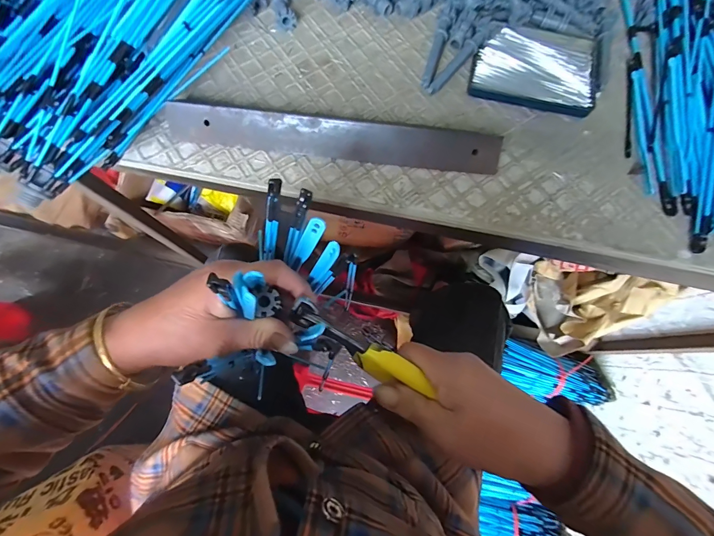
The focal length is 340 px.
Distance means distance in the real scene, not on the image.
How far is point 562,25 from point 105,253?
3.963 feet

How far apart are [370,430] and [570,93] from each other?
416 millimetres

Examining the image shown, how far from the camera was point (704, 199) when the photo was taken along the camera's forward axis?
1.032ft

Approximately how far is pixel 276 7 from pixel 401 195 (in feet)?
0.830

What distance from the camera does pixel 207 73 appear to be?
354 millimetres

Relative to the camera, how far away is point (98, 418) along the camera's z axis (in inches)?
9.70

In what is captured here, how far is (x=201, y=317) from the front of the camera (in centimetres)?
21.8

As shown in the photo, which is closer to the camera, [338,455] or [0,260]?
[338,455]

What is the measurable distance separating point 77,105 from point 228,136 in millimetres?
115

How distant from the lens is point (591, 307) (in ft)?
2.489

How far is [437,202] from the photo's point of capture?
0.325 metres

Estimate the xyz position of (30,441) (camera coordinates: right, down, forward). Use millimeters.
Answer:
(-207, 110, 216)

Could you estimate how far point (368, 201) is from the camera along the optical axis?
1.064 feet

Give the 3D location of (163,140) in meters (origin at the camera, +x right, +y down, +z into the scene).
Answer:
(-0.191, -0.126, 0.334)

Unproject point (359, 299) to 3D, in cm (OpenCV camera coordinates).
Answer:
(0.6, 9.3, 101.9)

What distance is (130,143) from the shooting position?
32.5 centimetres

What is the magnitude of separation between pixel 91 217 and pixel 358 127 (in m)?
1.070

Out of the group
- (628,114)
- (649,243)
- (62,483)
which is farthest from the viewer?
(62,483)

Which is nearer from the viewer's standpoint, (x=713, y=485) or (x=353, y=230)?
(x=713, y=485)

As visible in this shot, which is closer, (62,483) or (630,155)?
(630,155)

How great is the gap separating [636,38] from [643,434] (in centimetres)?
79.7

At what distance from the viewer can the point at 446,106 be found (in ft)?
1.158

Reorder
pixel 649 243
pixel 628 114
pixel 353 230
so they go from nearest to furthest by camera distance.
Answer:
pixel 649 243
pixel 628 114
pixel 353 230
